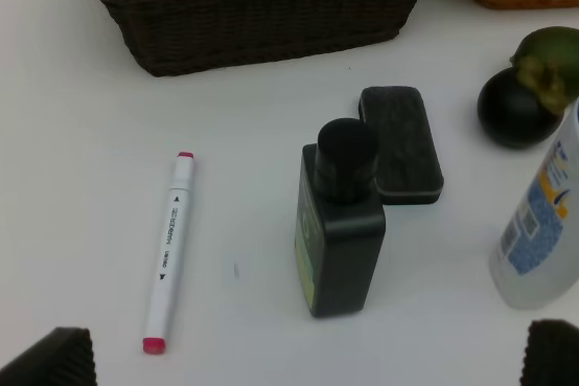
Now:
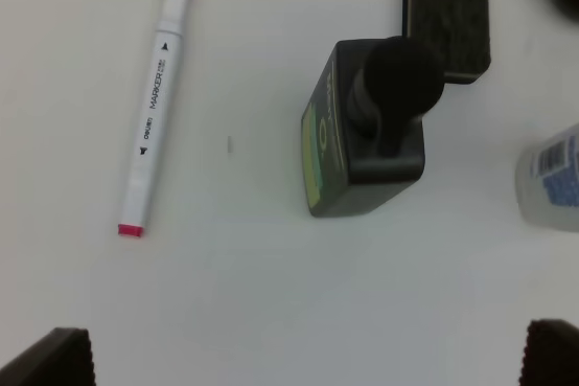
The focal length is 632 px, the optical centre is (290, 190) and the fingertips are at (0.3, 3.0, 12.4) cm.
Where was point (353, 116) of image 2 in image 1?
[320, 189]
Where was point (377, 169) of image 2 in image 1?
[348, 229]
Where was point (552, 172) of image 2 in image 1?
[511, 247]
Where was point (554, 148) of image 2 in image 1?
[508, 228]
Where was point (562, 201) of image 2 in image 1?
[526, 267]
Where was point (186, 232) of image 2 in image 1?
[204, 343]
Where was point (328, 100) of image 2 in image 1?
[304, 194]
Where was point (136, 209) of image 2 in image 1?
[158, 323]
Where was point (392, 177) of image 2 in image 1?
[361, 234]
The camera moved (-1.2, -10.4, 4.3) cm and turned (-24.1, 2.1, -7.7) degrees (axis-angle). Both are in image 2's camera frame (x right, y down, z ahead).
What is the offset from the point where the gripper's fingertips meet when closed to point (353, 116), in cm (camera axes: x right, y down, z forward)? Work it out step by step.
Match in image 1: (320, 189)
Lens distortion: small
With the camera's turn undone = (320, 189) rotated by (24.1, -2.1, 7.7) degrees = (317, -90)
Disparity in y = -90 - 116 = -206 px
Pixels from centre = -90 - 190 = -280 px
Depth = (focal length * move down - pixels from centre * move ahead) / disparity = (632 * (-10.4) - (-280) * 4.3) / (-206) = (-6572.8 - (-1204)) / (-206) = -5368.8 / (-206) = 26.1 cm
Right of the camera = (x - centre x) * depth / focal length = (353 - 290) * 26.1 / 632 = 2.6 cm
Down from the camera = (y - centre y) * depth / focal length = (116 - 190) * 26.1 / 632 = -3.1 cm
From the fingertips = (right, down, depth) - fingertips = (2.6, -3.1, 26.1) - (0.3, 3.0, 12.4) = (2.3, -6.1, 13.7) cm
Would the fingertips close on that exact spot? no
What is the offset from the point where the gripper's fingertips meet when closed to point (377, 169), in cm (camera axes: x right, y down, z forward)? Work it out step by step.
Match in image 1: (348, 229)
Lens distortion: small
With the camera's turn undone = (348, 229) rotated by (24.1, -2.1, 7.7) degrees = (340, -39)
Disparity in y = -39 - 169 = -208 px
Pixels from centre = -39 - 190 = -229 px
Depth = (focal length * move down - pixels from centre * move ahead) / disparity = (632 * (-10.4) - (-229) * 4.3) / (-208) = (-6572.8 - (-984.7)) / (-208) = -5588.1 / (-208) = 26.9 cm
Right of the camera = (x - centre x) * depth / focal length = (377 - 290) * 26.9 / 632 = 3.7 cm
Down from the camera = (y - centre y) * depth / focal length = (169 - 190) * 26.9 / 632 = -0.9 cm
From the fingertips = (right, down, depth) - fingertips = (3.7, -0.9, 26.9) - (0.3, 3.0, 12.4) = (3.4, -3.9, 14.5) cm
Would the fingertips close on that exact spot? no
